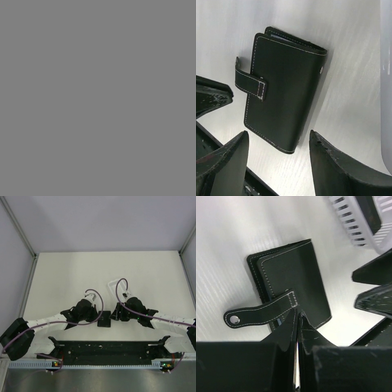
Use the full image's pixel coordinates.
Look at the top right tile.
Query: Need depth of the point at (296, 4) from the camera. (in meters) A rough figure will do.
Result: around 0.19 meters
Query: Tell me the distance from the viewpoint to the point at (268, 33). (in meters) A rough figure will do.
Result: around 0.21 meters
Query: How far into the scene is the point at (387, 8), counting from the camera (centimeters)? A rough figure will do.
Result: around 10 centimeters
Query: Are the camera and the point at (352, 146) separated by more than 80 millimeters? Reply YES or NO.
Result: YES
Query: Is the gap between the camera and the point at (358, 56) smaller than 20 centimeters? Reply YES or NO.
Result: YES
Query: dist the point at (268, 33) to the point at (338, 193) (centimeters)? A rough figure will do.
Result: around 17 centimeters
